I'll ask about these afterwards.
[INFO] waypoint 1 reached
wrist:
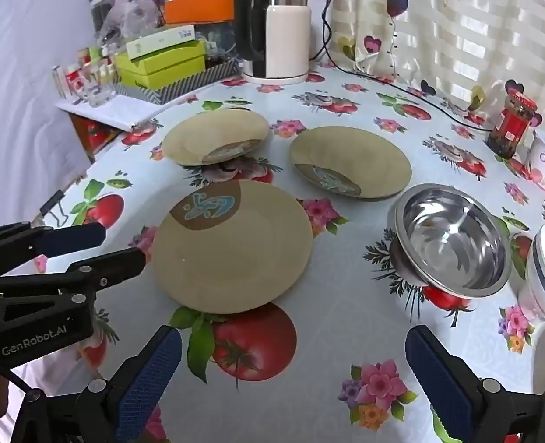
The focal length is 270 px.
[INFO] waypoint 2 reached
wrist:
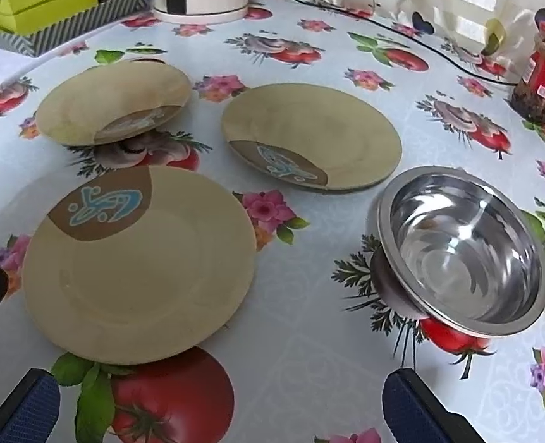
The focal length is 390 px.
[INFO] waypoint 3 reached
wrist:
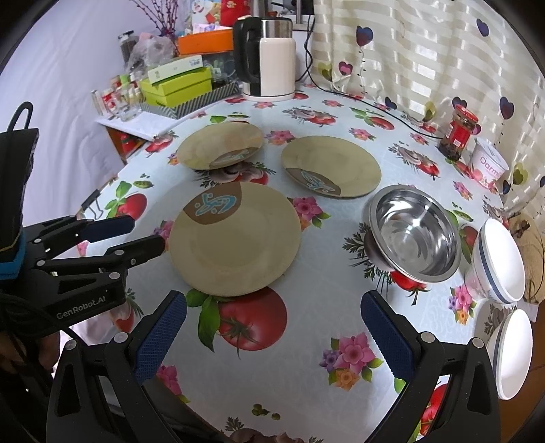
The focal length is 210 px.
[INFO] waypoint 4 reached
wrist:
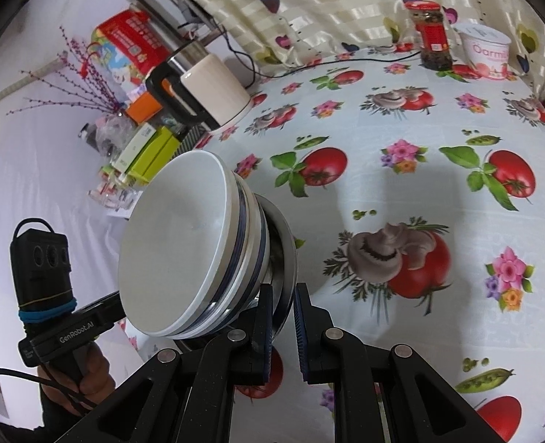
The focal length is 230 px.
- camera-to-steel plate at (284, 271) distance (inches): 5
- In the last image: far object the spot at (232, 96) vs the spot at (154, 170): spot at (154, 170)
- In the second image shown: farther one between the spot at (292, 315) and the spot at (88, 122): spot at (88, 122)
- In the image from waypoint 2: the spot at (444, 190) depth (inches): 10
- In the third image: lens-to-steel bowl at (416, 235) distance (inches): 9
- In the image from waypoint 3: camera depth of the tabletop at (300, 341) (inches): 7
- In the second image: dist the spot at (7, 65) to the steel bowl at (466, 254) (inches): 23
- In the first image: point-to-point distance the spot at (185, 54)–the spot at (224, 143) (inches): 13
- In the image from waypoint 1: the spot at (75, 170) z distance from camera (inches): 37
